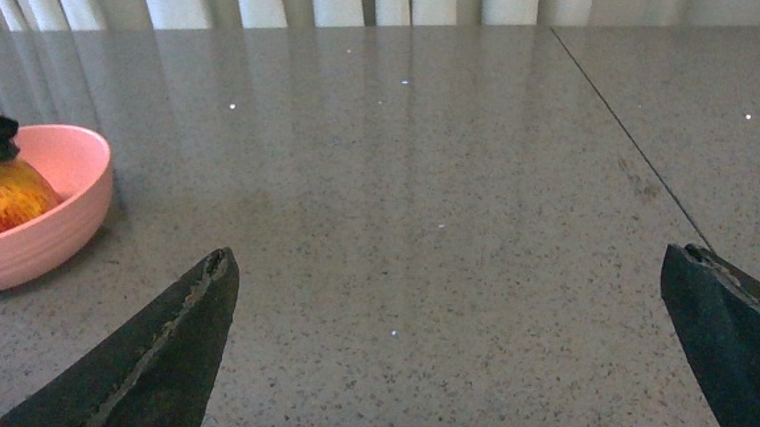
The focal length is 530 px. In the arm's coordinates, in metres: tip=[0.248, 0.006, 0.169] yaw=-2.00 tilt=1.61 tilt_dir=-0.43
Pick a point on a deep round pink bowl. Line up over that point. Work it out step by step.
Deep round pink bowl: at (72, 155)
Going straight down, the gripper lands: below the image
Offset right in the image: about -0.235 m
Offset up in the image: about 0.240 m
Image right, in the arm's axes = (cos(yaw), sin(yaw)) = (cos(-2.00), sin(-2.00)) = (-0.416, -0.909)
Image up, in the arm's axes = (-sin(yaw), cos(yaw)) = (0.909, -0.416)
Move = offset right * image right + offset up * image up = -0.235 * (-0.416, -0.909) + 0.240 * (0.909, -0.416) = (0.316, 0.114) m
Target = tip + move = (0.248, 0.006) + (0.316, 0.114) = (0.564, 0.120) m
Distance to move = sqrt(0.316^2 + 0.114^2) = 0.336 m
Lined up already (within 0.02 m)? 0.336 >= 0.02, so no
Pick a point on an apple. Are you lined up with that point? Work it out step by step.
Apple: at (8, 191)
Going straight down, the gripper lands: below the image
Offset right in the image: about -0.226 m
Offset up in the image: about 0.168 m
Image right, in the arm's axes = (cos(yaw), sin(yaw)) = (cos(-2.00), sin(-2.00)) = (-0.416, -0.909)
Image up, in the arm's axes = (-sin(yaw), cos(yaw)) = (0.909, -0.416)
Move = offset right * image right + offset up * image up = -0.226 * (-0.416, -0.909) + 0.168 * (0.909, -0.416) = (0.247, 0.136) m
Target = tip + move = (0.248, 0.006) + (0.247, 0.136) = (0.495, 0.142) m
Distance to move = sqrt(0.247^2 + 0.136^2) = 0.282 m
Lined up (within 0.02 m)? 0.282 >= 0.02, so no
